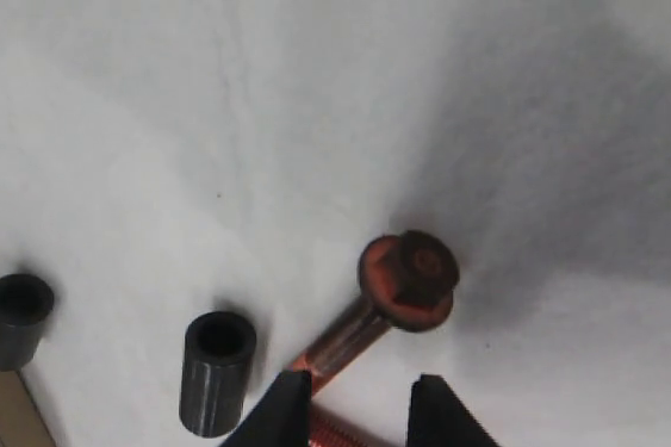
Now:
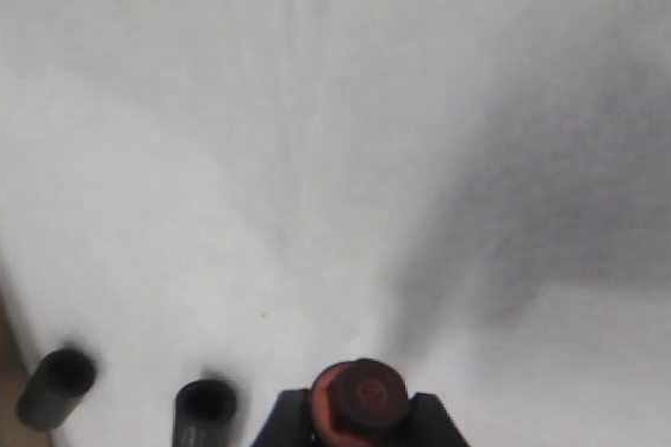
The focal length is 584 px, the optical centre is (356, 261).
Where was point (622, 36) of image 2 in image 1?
out of view
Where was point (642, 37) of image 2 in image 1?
out of view
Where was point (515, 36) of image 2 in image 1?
out of view
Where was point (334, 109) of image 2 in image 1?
out of view
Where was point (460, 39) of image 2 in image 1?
out of view
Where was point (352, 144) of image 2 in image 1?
out of view
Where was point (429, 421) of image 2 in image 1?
on the gripper
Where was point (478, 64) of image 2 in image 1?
out of view
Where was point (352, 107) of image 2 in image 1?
out of view
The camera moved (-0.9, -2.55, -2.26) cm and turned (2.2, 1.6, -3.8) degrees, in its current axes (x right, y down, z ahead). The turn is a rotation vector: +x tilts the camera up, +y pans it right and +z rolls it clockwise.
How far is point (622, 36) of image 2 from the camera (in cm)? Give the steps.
In image 1: out of view, so can't triangulate
Depth ≈ 8.9 cm
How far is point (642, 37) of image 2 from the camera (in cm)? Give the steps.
In image 1: out of view, so can't triangulate
Depth ≈ 8.8 cm
